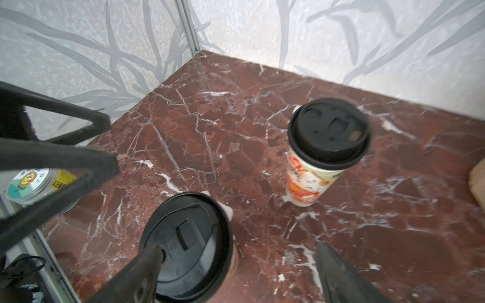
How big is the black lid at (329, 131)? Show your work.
True size ≈ 8.1 cm
Edge pixels: (329, 98), (329, 169)
Size in the image = 169 − 98 = 71 px
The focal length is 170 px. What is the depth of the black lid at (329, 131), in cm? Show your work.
Depth = focal length × true size ÷ size in the image = 170 × 8.1 ÷ 71 = 19.4 cm
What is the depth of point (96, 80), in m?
0.513
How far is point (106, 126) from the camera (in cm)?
17.9
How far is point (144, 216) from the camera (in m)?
0.357
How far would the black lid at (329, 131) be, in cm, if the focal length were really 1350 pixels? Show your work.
Depth = focal length × true size ÷ size in the image = 1350 × 8.1 ÷ 71 = 154.0 cm
